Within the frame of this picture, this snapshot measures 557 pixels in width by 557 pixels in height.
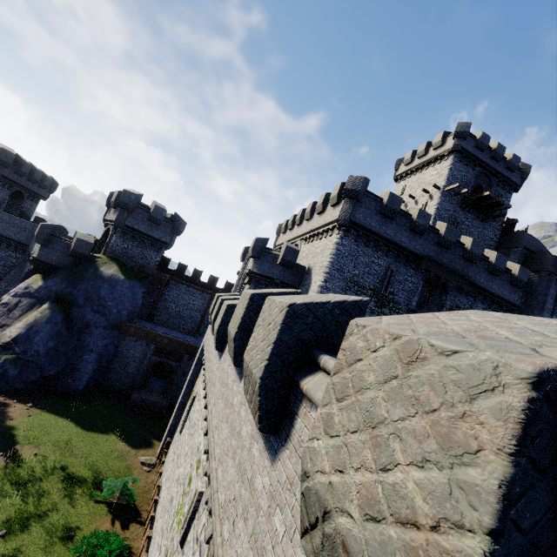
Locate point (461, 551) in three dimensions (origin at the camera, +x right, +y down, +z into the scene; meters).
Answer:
(0.67, 1.00, 1.02)

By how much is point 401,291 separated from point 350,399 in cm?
2332

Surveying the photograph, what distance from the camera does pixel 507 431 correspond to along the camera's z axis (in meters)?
1.03

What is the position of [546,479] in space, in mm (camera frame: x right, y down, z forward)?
(983, 734, 1020)

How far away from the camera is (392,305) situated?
75.0 ft

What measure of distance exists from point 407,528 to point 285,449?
2548mm

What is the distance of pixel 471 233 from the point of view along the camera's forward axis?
32.3 metres

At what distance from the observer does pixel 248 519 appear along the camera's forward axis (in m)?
3.67

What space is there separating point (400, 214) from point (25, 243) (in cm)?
4060

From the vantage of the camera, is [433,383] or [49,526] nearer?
[433,383]

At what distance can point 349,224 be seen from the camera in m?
21.4

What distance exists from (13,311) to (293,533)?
28241 millimetres

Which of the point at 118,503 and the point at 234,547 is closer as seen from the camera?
the point at 234,547

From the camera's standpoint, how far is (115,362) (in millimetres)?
24422

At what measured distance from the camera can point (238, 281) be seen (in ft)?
102

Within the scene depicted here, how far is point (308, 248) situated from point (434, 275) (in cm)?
1132

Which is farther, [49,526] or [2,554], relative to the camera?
[49,526]

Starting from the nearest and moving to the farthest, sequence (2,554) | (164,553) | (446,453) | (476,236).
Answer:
(446,453) < (164,553) < (2,554) < (476,236)

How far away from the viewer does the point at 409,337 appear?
165 centimetres

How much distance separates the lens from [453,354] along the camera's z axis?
1.35 meters

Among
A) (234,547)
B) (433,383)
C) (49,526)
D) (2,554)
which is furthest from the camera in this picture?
(49,526)

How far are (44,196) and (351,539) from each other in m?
53.2

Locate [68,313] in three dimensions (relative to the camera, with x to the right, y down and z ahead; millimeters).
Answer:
(-17205, 2885, 22797)
